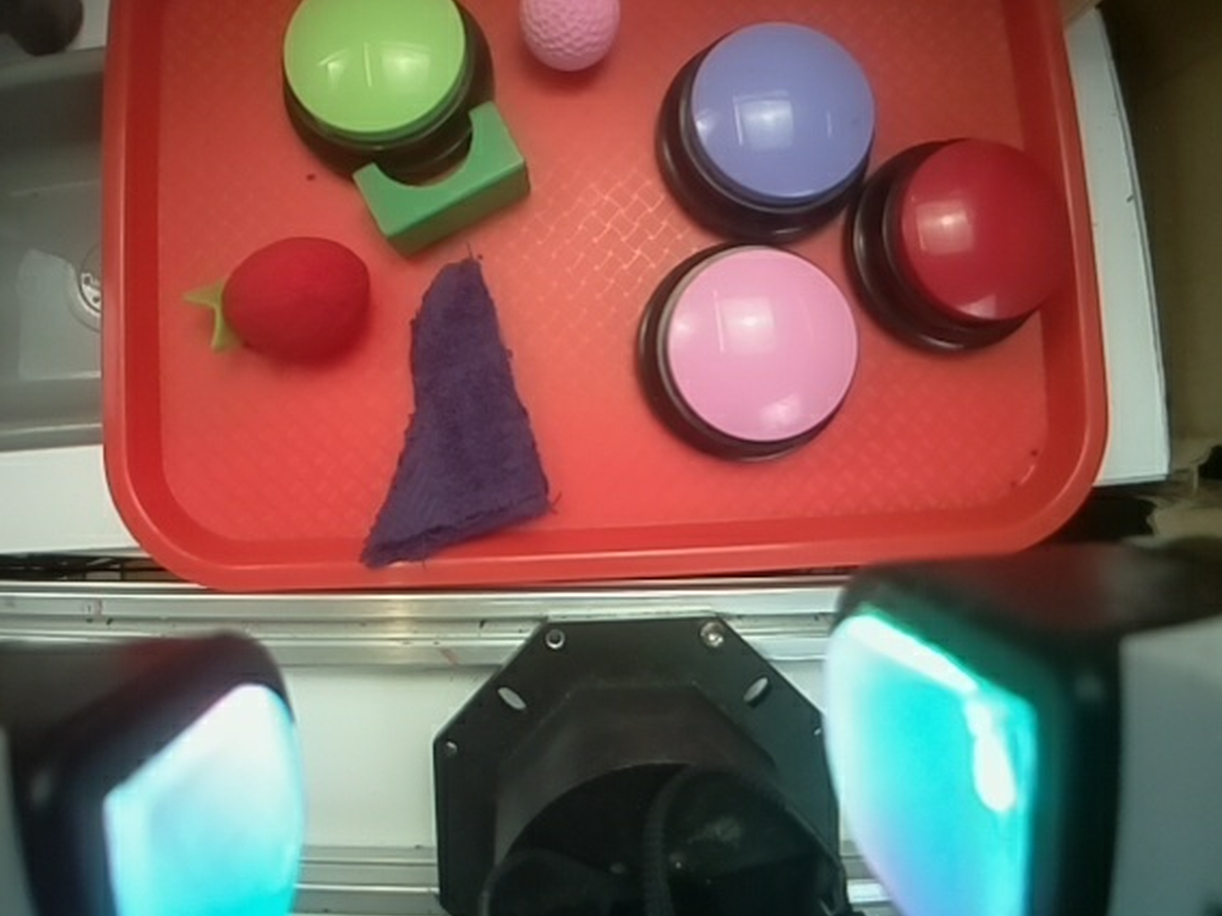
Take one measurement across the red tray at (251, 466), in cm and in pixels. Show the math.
Physical span ≈ 41.7 cm
Edge pixels: (106, 243), (1089, 243)
Apparent span = 1089 − 106 = 983 px
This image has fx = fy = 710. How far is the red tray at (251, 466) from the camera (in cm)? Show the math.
Depth = focal length × physical span ÷ apparent span = 710 × 41.7 ÷ 983 = 30.1 cm
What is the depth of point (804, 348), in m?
0.269
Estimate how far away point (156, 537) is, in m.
0.279
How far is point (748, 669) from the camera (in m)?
0.269
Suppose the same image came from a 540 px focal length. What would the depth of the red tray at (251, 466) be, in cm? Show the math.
Depth = focal length × physical span ÷ apparent span = 540 × 41.7 ÷ 983 = 22.9 cm
